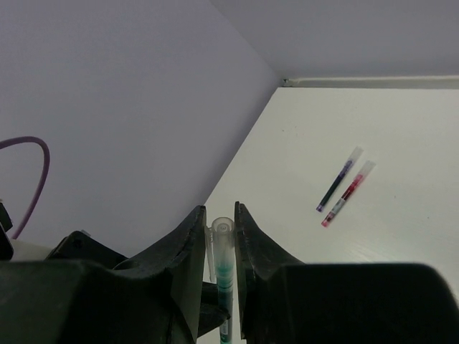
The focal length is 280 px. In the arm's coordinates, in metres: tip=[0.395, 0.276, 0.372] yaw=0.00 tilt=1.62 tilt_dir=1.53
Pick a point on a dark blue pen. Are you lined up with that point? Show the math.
Dark blue pen: at (338, 180)
Where the gripper would land, going straight down: (422, 336)
Error right in the image ~ -0.029 m
Error up in the image ~ 0.261 m
Image right, in the arm's axes = (cos(yaw), sin(yaw)) = (cos(0.00), sin(0.00)) = (1.000, 0.000)
Image up, in the arm's axes = (-sin(yaw), cos(yaw)) = (0.000, 1.000)
Move = error right * image right + error up * image up = -0.029 * (1.000, 0.000) + 0.261 * (0.000, 1.000) = (-0.029, 0.261) m
New position = tip + move = (0.395, 0.276) + (-0.029, 0.261) = (0.366, 0.537) m
Distance to move = sqrt((-0.029)**2 + 0.261**2) = 0.263 m
Lined up (within 0.02 m)? 0.263 >= 0.02, so no
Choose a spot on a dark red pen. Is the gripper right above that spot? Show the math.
Dark red pen: at (347, 194)
Where the gripper would land, going straight down: (422, 336)
Error right in the image ~ -0.022 m
Error up in the image ~ 0.226 m
Image right, in the arm's axes = (cos(yaw), sin(yaw)) = (cos(0.00), sin(0.00)) = (1.000, 0.000)
Image up, in the arm's axes = (-sin(yaw), cos(yaw)) = (0.000, 1.000)
Move = error right * image right + error up * image up = -0.022 * (1.000, 0.000) + 0.226 * (0.000, 1.000) = (-0.022, 0.226) m
New position = tip + move = (0.395, 0.276) + (-0.022, 0.226) = (0.373, 0.502) m
Distance to move = sqrt((-0.022)**2 + 0.226**2) = 0.227 m
Lined up (within 0.02 m)? 0.227 >= 0.02, so no
